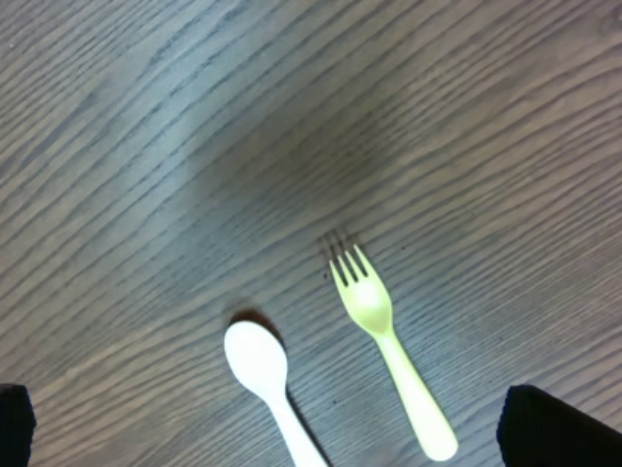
> Sideways adjustment for the fork at (364, 296)? Give it in mm. Positive means right.
+60
> How far should I advance the hand so its fingertips are level with the fork at (364, 296)? Give it in mm.
169
